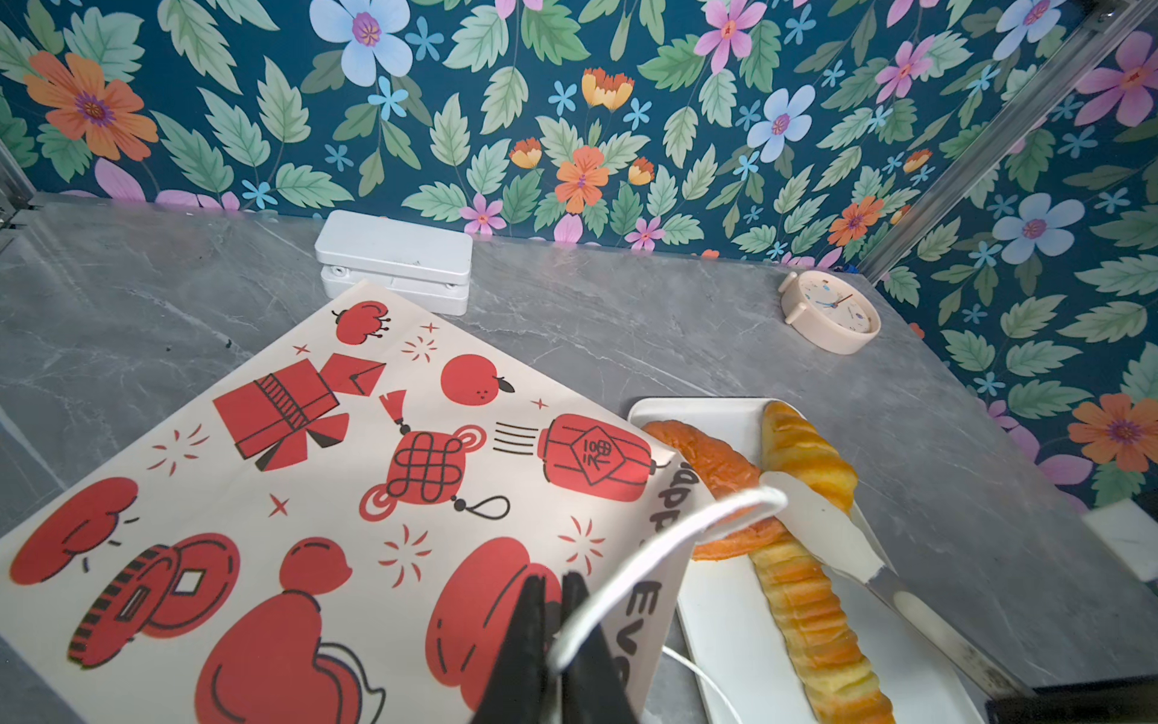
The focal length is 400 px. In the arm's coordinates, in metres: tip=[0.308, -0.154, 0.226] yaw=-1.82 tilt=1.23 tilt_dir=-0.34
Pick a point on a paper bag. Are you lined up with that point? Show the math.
Paper bag: pixel (392, 511)
Spot straight below the gripper: (467, 705)
Offset right in the image ≈ -0.054 m
Offset up in the image ≈ 0.059 m
Image right, in the arm's axes = (cos(yaw), sin(yaw)) = (cos(-1.82), sin(-1.82)) = (-0.247, -0.969)
Image up, in the arm's axes = (-sin(yaw), cos(yaw)) = (0.969, -0.247)
Move = offset right × image right + offset up × image up = -0.054 × (-0.247, -0.969) + 0.059 × (0.969, -0.247) = (0.071, 0.038) m
New position = tip + move = (0.308, -0.154) + (0.071, 0.038) = (0.379, -0.116) m
Length of the move = √(0.071² + 0.038²) = 0.081 m
Lined up (within 0.02 m)? 0.081 ≥ 0.02, so no
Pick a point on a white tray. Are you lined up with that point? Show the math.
White tray: pixel (733, 637)
Spot straight below the gripper: (467, 705)
Offset right in the image ≈ 0.190 m
Offset up in the image ≈ 0.038 m
Image right, in the arm's axes = (cos(yaw), sin(yaw)) = (cos(-1.82), sin(-1.82)) = (-0.247, -0.969)
Image up, in the arm's axes = (-sin(yaw), cos(yaw)) = (0.969, -0.247)
Move = offset right × image right + offset up × image up = 0.190 × (-0.247, -0.969) + 0.038 × (0.969, -0.247) = (-0.010, -0.193) m
New position = tip + move = (0.308, -0.154) + (-0.010, -0.193) = (0.298, -0.347) m
Length of the move = √((-0.010)² + (-0.193)²) = 0.193 m
Lined up (within 0.02 m)? 0.193 ≥ 0.02, so no
